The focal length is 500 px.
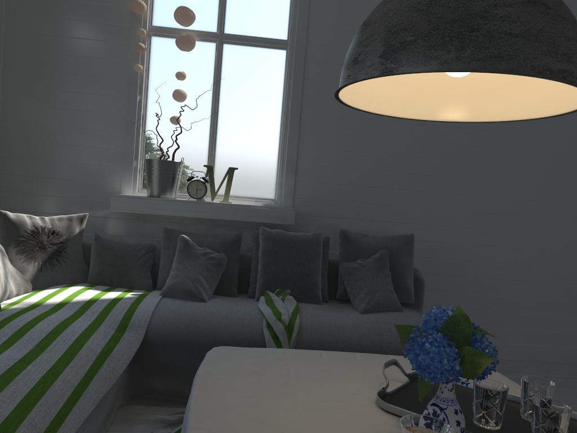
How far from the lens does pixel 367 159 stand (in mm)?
4428

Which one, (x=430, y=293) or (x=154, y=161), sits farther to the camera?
(x=430, y=293)

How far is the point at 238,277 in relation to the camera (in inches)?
156

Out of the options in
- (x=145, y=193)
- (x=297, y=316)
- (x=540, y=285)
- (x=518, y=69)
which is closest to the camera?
(x=518, y=69)

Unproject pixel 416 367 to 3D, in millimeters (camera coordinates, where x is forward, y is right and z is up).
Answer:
(1220, 312, -347)

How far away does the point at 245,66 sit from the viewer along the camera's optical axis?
14.3 feet

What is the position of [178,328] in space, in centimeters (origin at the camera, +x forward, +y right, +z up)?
(308, -68, -63)

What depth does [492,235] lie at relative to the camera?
179 inches

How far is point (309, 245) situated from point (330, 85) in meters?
1.48

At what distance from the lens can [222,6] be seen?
4291 millimetres

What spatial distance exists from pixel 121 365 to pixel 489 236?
11.0 ft

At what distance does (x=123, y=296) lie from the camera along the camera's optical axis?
3.47 meters

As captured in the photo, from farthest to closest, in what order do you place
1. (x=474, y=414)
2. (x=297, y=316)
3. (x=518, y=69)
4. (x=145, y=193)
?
1. (x=145, y=193)
2. (x=297, y=316)
3. (x=474, y=414)
4. (x=518, y=69)

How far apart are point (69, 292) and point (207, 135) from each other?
177 cm

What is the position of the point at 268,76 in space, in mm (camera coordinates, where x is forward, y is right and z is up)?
(4384, -176, 1308)

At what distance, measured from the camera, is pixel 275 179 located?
14.6 ft

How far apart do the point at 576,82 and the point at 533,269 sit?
4.03 meters

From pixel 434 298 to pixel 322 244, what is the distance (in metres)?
1.34

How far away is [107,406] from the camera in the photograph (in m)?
2.69

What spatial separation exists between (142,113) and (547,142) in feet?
11.9

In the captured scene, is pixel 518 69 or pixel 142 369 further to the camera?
pixel 142 369

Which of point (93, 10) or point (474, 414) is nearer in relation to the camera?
point (474, 414)

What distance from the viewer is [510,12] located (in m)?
0.97
